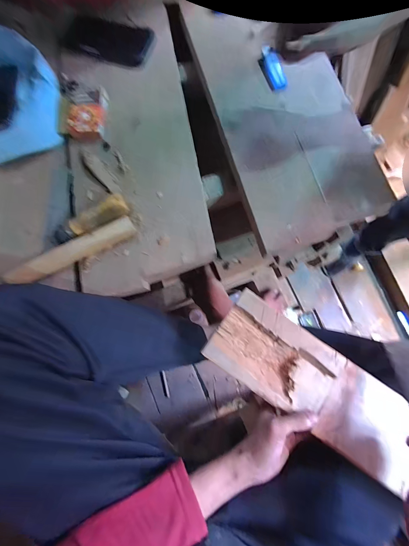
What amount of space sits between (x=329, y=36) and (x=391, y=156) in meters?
1.09

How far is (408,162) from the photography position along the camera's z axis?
3.330 feet

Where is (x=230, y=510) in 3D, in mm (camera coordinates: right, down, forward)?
(36, 331, 342)

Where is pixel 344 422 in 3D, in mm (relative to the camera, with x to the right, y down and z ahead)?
(200, 213, 349)

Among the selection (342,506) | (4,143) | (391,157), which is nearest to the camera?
(342,506)

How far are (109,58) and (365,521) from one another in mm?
854

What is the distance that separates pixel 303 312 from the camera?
3.327 ft

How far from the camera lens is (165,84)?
1.453 ft

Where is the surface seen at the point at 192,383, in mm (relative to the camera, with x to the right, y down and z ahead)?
(-51, 449, 1001)

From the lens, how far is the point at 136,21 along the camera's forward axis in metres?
0.45

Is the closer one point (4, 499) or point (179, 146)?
point (4, 499)

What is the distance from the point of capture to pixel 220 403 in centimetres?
97.2

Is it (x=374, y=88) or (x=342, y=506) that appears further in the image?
(x=374, y=88)

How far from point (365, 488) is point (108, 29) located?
2.872 feet

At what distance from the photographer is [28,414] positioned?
26.1 centimetres

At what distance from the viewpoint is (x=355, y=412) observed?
0.35 meters

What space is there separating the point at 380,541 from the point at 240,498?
20.9cm

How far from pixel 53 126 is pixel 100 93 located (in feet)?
0.32

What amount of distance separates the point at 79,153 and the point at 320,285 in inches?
37.75

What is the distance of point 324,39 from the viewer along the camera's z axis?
0.29 m

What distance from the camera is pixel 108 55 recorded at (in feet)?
1.48

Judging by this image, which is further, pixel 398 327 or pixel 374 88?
pixel 398 327

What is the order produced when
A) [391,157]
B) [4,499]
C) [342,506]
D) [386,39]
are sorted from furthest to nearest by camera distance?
[391,157] > [386,39] > [342,506] > [4,499]
